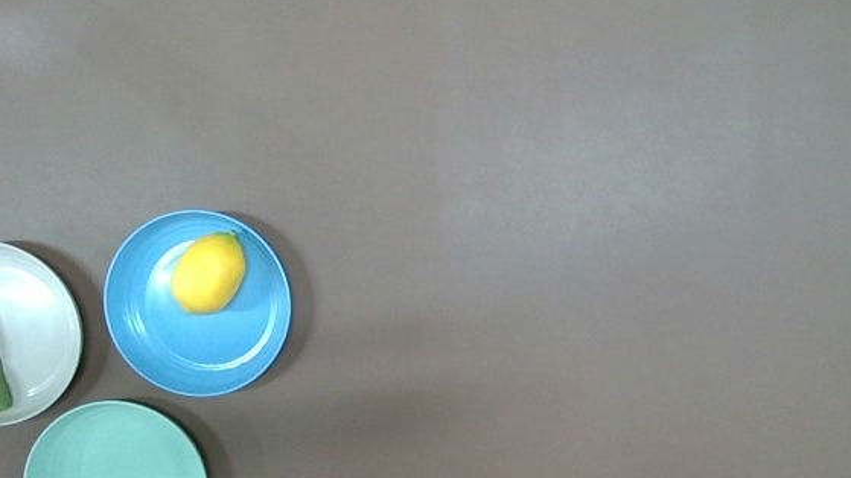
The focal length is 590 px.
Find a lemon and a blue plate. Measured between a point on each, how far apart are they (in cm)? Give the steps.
Lemon: at (209, 273), depth ≈ 57.4 cm
Blue plate: at (229, 337), depth ≈ 63.6 cm
Offset in the image plane ≈ 6.8 cm
Depth offset = 63.6 - 57.4 = 6.2 cm
Total distance = sqrt(offset in the image plane^2 + depth offset^2) = sqrt(6.8^2 + 6.2^2) = 9.2 cm
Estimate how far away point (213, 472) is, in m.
0.659
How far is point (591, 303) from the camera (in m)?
0.642
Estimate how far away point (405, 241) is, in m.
0.640
